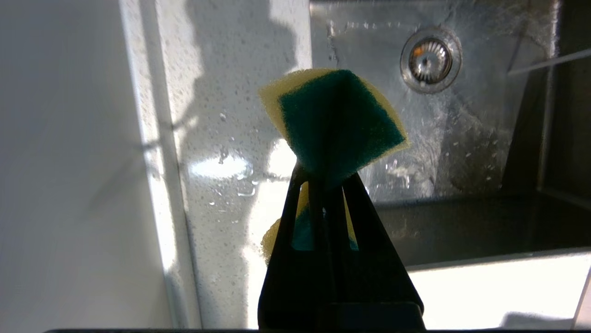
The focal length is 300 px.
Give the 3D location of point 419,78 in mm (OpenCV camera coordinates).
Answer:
(240, -179, 574)

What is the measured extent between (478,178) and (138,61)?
620mm

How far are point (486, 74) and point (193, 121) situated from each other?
567mm

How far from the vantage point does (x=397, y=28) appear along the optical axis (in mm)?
552

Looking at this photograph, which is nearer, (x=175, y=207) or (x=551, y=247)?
(x=175, y=207)

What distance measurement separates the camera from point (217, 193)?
1.097 ft

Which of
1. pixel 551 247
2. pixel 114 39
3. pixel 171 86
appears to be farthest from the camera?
pixel 551 247

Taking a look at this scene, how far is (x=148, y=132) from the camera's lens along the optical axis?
0.866 feet

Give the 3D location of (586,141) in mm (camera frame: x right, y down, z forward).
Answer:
(513, -54, 524)

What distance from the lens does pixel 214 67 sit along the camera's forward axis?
306mm

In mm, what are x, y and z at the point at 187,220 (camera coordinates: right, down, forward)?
(-119, 54, 335)

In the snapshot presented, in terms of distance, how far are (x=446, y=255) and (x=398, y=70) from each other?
345 millimetres

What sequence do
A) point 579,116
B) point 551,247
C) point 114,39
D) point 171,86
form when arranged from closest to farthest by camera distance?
point 114,39
point 171,86
point 551,247
point 579,116

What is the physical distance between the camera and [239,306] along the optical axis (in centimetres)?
37.1

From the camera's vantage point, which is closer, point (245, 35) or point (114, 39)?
point (114, 39)

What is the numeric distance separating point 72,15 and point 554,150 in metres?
0.763

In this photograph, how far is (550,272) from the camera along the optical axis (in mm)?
421

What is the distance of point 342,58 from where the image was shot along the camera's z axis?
55.6 centimetres

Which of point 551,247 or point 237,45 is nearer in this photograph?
point 237,45

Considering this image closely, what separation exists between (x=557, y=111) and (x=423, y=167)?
0.273 meters

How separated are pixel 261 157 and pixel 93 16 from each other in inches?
7.38

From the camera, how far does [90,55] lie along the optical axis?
0.643ft

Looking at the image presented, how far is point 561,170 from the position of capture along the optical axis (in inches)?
22.53
